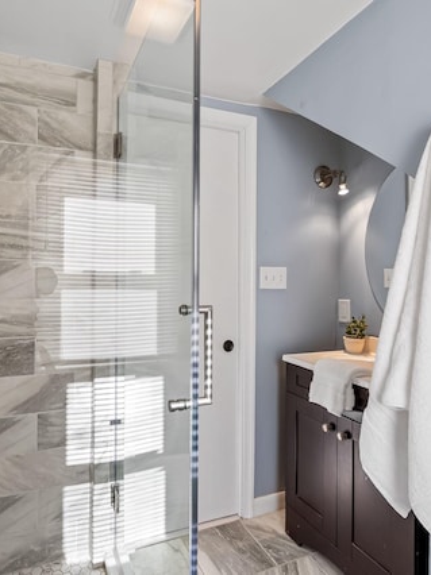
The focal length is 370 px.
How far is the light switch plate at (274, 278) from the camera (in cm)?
197.8
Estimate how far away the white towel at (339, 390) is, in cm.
143.6
